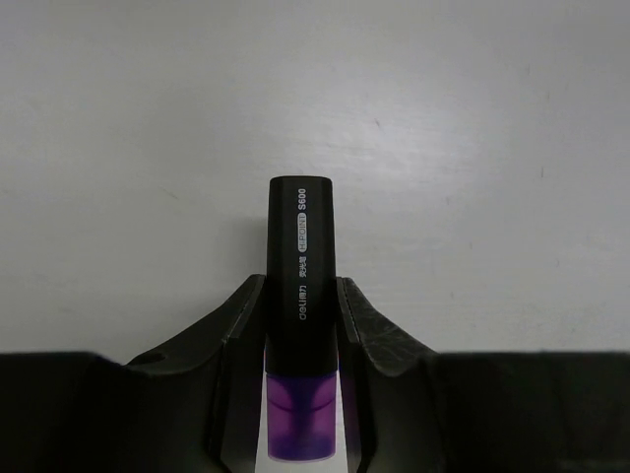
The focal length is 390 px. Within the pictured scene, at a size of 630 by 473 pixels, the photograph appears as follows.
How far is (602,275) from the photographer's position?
215mm

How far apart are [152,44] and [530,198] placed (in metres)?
0.21

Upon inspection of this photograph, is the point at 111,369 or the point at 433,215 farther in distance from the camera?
the point at 433,215

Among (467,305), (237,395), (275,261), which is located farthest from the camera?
(467,305)

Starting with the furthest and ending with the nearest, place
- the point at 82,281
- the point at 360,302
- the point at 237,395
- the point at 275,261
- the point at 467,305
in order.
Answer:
the point at 467,305 > the point at 82,281 > the point at 275,261 > the point at 360,302 > the point at 237,395

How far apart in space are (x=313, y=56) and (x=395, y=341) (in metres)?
0.16

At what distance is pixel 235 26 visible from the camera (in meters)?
0.19

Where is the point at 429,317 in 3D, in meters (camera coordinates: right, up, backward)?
(0.059, -0.040, -0.203)

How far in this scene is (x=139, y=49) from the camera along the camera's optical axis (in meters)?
0.19

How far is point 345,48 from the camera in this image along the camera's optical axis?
0.650 feet

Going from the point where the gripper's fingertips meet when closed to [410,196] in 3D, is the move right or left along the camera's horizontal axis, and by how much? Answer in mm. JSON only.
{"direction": "right", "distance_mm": 55}

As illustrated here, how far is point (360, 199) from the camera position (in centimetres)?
19.9

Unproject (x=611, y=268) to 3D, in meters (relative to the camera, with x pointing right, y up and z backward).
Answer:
(0.166, -0.015, -0.216)

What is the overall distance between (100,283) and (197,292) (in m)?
0.05

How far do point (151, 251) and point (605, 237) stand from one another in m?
0.25

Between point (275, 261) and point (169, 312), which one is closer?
point (275, 261)

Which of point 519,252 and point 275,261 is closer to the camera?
point 275,261

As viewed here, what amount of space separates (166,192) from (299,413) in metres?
0.12

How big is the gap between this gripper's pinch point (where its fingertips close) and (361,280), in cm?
5.8

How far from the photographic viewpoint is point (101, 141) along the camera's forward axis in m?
0.18

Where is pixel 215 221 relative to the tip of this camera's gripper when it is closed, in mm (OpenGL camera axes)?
(-45, 27, -41)

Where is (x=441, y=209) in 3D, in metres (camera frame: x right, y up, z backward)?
(0.066, 0.017, -0.204)

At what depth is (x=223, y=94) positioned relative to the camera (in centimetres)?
19.1

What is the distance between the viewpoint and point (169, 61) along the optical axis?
18.9 centimetres

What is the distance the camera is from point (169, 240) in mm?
189

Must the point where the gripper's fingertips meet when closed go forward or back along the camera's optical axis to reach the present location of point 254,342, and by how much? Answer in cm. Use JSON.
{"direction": "back", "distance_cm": 4.9}

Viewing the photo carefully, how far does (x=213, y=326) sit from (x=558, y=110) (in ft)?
0.72
